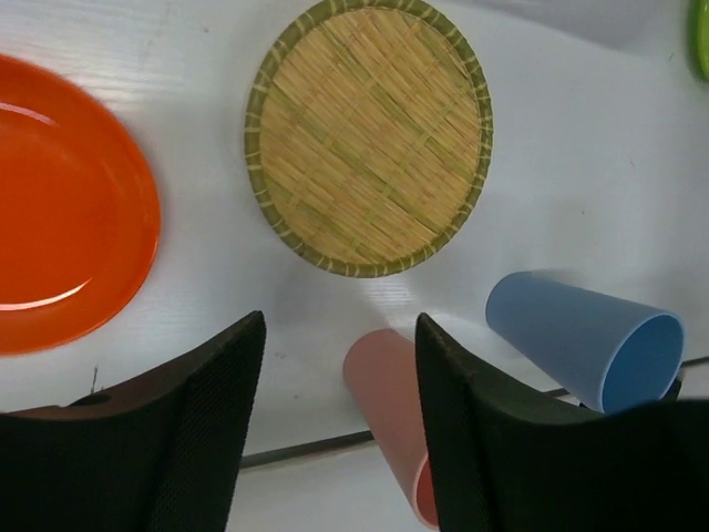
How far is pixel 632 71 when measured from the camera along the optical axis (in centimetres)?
38.1

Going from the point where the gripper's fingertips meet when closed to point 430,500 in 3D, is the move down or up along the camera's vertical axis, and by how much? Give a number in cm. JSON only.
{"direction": "down", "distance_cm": 11.5}

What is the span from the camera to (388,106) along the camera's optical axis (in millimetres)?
288

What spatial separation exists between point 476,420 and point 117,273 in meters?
0.235

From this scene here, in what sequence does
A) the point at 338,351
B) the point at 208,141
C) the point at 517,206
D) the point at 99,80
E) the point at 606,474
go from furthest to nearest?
the point at 517,206 > the point at 338,351 > the point at 208,141 > the point at 99,80 > the point at 606,474

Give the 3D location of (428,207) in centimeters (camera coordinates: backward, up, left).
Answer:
(-31.8, 4.6, -5.4)

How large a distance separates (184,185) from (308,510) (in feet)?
0.932

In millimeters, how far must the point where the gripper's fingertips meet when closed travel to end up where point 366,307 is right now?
189

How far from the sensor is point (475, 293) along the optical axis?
380mm

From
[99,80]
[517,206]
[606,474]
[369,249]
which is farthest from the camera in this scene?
[517,206]

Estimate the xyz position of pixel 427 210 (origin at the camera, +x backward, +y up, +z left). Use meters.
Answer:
(-0.318, 0.044, -0.053)

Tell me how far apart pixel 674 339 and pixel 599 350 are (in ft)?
0.247

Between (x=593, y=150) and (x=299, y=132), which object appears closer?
(x=299, y=132)

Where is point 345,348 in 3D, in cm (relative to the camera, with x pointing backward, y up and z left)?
(-34.0, -6.1, 0.7)

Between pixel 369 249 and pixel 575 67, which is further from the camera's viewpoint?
pixel 575 67

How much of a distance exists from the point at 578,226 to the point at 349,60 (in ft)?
0.904

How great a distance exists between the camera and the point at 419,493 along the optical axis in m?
0.242

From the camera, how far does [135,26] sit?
224 mm

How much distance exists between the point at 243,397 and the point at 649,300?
53.2 centimetres

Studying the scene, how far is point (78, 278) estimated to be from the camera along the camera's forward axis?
9.49 inches

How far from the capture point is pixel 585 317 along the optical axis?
303mm

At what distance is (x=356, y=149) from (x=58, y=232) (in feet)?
0.590

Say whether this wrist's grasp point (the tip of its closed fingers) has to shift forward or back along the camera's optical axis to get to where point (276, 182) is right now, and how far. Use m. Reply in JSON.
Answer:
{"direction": "forward", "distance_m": 0.114}

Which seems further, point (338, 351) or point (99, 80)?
point (338, 351)

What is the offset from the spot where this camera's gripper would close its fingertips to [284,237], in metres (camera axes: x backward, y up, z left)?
(-0.119, 0.037, 0.037)

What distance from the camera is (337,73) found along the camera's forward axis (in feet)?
0.867

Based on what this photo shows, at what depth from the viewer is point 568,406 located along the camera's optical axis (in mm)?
76
